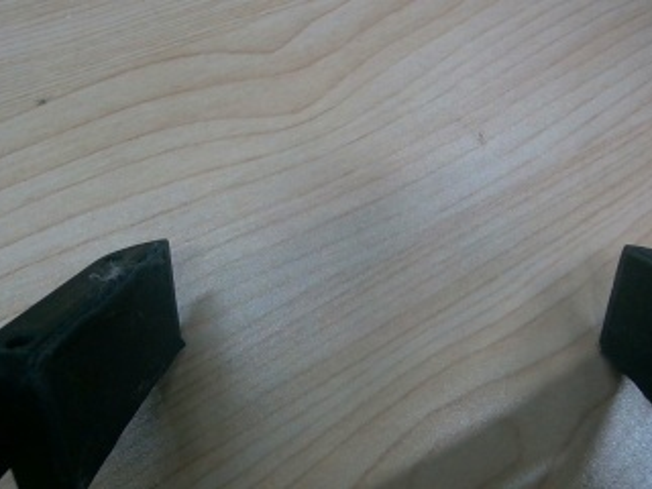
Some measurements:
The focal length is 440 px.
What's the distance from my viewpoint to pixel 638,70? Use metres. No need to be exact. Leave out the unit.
0.13
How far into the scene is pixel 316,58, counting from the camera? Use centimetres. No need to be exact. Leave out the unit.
13
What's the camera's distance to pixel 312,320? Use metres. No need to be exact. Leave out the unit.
0.10
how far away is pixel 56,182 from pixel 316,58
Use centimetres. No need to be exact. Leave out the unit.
8
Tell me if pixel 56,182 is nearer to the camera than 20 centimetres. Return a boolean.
true
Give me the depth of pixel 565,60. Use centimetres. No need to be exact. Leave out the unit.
13
